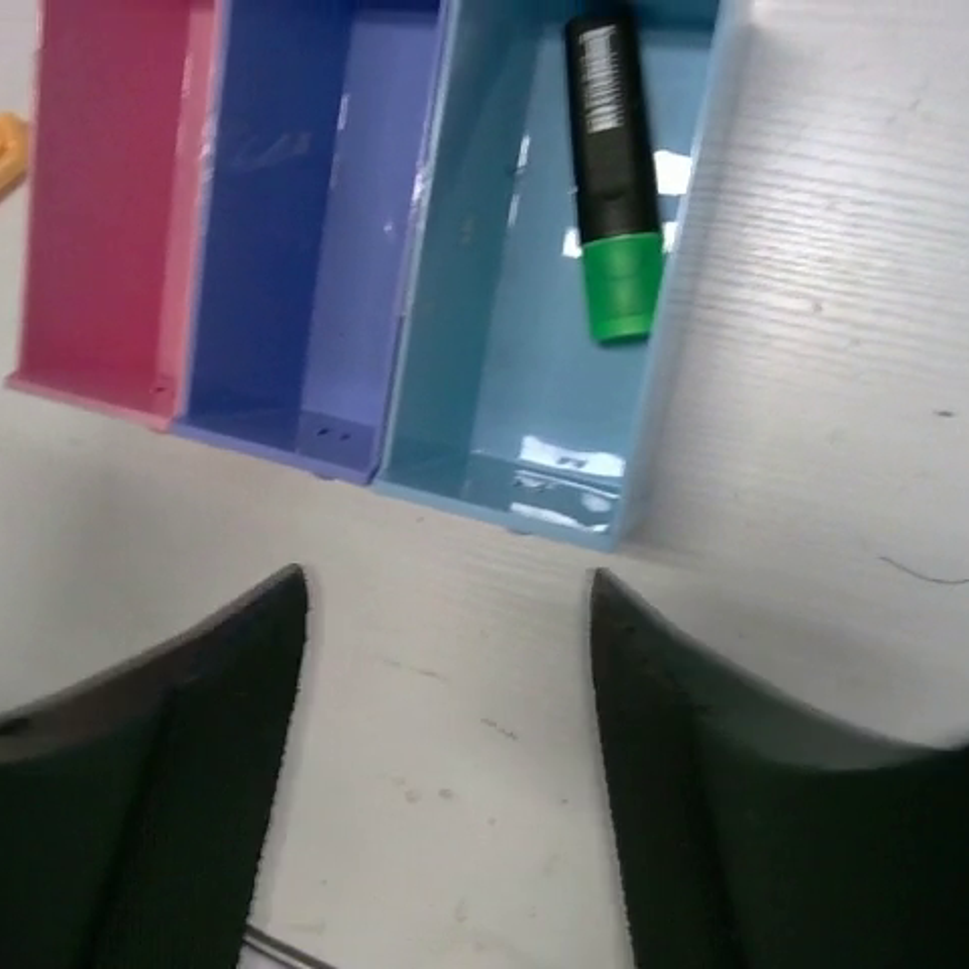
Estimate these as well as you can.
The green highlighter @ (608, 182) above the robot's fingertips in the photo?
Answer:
yes
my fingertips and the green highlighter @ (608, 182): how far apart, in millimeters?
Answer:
164 millimeters
